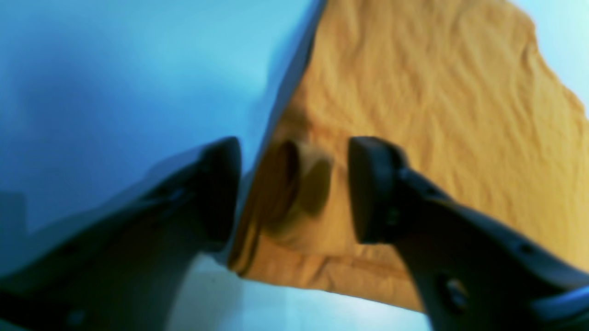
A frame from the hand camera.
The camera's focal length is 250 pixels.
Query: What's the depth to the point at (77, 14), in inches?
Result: About 3.7 in
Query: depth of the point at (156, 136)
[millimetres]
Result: About 105 mm
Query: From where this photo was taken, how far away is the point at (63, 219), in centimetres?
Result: About 9.2 cm
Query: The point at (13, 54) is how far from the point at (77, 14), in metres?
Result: About 0.027 m
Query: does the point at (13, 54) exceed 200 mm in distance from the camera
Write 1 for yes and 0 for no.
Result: 0
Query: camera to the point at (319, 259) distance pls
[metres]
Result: About 0.131 m
